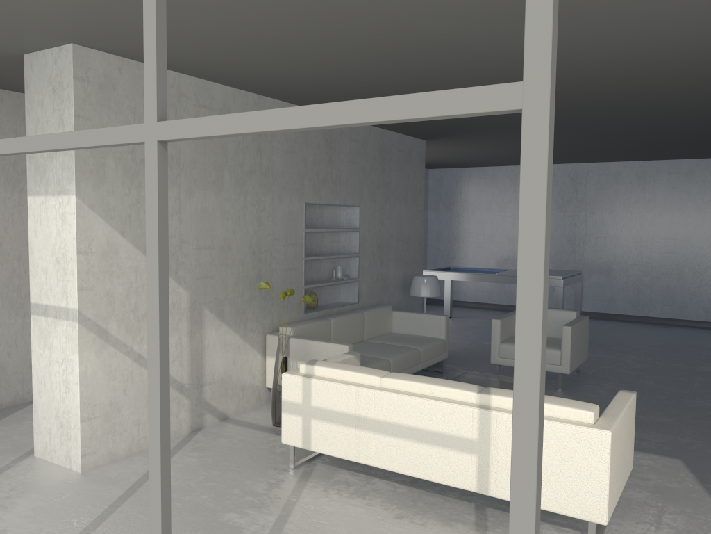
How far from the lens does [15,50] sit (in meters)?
3.65

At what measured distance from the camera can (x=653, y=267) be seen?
943 centimetres

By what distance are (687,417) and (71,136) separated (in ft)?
16.0

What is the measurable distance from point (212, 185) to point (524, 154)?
3626mm

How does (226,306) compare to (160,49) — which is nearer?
(160,49)

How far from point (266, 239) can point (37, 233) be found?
5.73 ft

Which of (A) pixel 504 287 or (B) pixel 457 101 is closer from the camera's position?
(B) pixel 457 101

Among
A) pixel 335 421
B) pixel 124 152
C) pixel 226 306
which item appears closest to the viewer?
pixel 335 421

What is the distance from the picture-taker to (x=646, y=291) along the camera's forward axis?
9.50 m

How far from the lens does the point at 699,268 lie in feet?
29.9

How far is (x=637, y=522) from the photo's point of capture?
314 centimetres

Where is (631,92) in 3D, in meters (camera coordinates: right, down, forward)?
(2.07, -1.30, 4.61)

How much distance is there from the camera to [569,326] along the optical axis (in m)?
5.57

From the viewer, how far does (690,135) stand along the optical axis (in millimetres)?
6766

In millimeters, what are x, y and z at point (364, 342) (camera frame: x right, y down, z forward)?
(89, 714, 5839)

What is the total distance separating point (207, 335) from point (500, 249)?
23.7ft

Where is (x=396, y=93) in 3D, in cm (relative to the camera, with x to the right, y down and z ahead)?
(32, -133, 474)

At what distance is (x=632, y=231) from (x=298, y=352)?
6.81 metres

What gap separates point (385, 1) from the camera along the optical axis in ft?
9.09

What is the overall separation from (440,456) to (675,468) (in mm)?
1702

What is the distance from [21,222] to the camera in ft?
16.2

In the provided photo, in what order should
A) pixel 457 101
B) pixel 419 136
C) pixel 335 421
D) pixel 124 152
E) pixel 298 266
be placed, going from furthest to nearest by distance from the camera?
1. pixel 419 136
2. pixel 298 266
3. pixel 124 152
4. pixel 335 421
5. pixel 457 101

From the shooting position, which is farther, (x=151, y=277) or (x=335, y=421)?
(x=335, y=421)
